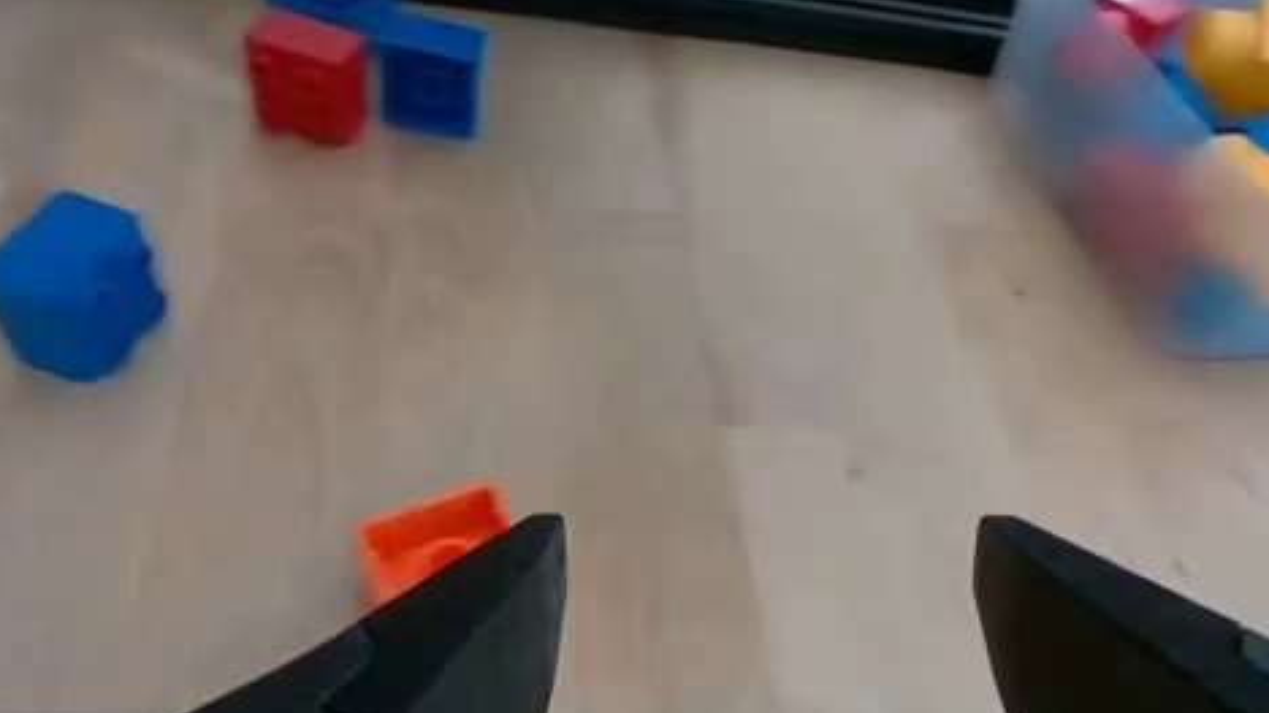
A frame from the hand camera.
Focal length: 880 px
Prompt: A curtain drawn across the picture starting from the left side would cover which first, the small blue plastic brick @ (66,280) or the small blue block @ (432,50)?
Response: the small blue plastic brick

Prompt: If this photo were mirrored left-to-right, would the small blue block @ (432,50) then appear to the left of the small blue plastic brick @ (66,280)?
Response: yes

